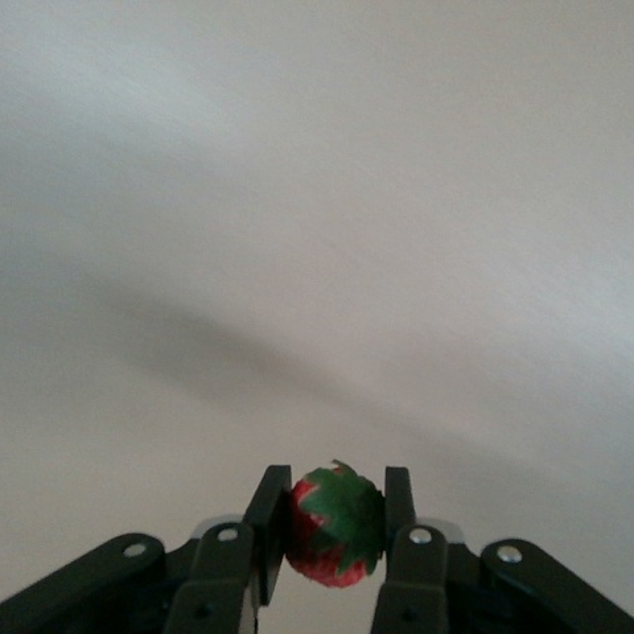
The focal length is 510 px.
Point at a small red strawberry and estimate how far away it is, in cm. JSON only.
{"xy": [336, 542], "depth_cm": 13.4}
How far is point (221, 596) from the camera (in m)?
0.089
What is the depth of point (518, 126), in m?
0.246
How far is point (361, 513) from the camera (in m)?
0.138
